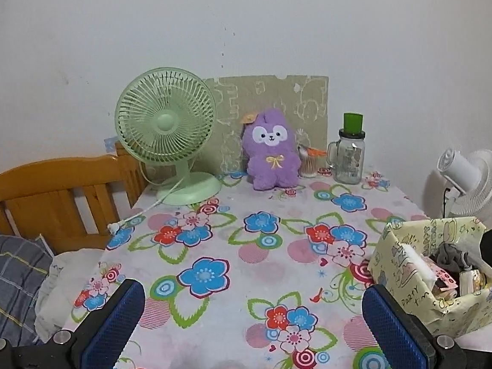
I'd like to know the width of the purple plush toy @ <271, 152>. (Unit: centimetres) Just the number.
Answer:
13.9
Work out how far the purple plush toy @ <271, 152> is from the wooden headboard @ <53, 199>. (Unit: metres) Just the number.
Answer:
0.764
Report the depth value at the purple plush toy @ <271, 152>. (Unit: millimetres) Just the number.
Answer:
648
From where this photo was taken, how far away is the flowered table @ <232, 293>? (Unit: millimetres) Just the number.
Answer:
371
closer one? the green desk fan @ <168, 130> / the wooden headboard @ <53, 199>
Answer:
green desk fan
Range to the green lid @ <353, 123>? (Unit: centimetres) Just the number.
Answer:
61.1
